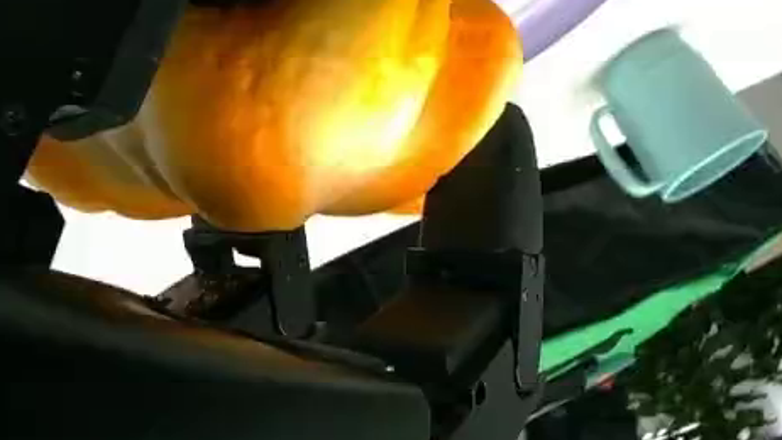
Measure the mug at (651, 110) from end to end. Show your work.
Actual size ≈ 10.8 cm
Opposite edges: (610, 61), (713, 182)
Apparent size = √((713 − 610)² + (182 − 61)²) = 159 px
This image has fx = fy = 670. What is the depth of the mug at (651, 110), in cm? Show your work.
Depth = focal length × actual size ÷ apparent size = 670 × 10.8 ÷ 159 = 45.5 cm
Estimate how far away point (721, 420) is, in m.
4.177
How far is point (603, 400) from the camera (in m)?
3.531
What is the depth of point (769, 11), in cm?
50.8
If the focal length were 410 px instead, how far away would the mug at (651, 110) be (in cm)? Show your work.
Depth = focal length × actual size ÷ apparent size = 410 × 10.8 ÷ 159 = 27.8 cm
